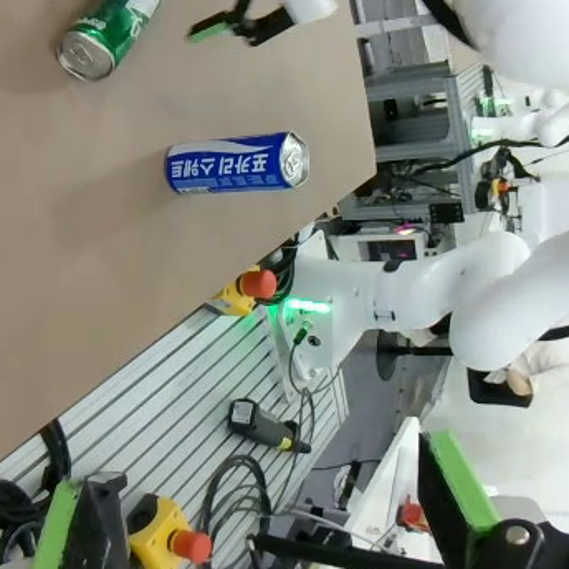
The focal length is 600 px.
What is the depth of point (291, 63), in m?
0.770
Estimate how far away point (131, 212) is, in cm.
53.5
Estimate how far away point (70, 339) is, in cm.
48.3
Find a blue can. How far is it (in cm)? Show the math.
Position in the image: (234, 164)
Edge pixels: (164, 174), (309, 158)
Size in pixels = sqrt((309 - 164)^2 + (174 - 158)^2) = 146 px
True size ≈ 14.1 cm
Distance = focal length * true size / size in pixels = 600 * 14.1 / 146 = 57.9 cm
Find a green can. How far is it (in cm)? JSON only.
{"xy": [114, 17], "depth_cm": 41.5}
